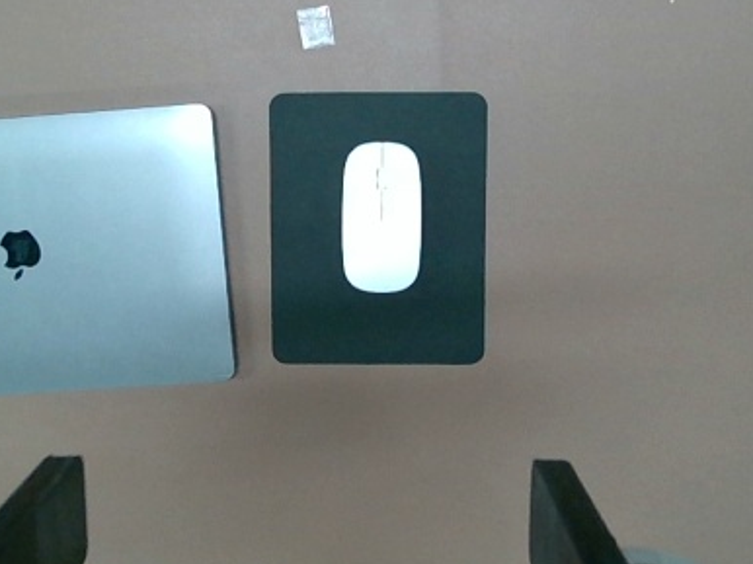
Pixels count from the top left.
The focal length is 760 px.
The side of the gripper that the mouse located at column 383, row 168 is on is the right.
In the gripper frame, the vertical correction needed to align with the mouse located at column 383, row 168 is 0.044 m up.
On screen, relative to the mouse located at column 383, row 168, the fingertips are lower.
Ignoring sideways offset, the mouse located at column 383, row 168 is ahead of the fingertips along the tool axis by 0.404 m.
